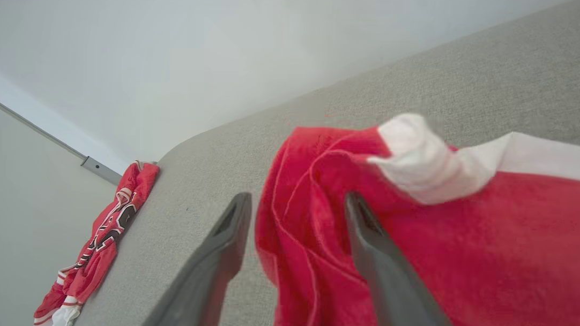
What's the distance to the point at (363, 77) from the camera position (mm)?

284 millimetres

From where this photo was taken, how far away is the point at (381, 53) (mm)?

432 millimetres

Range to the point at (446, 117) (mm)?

178 millimetres

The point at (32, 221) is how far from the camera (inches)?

31.4 inches

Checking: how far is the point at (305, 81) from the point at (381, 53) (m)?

0.148 metres

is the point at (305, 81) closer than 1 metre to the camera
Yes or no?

yes

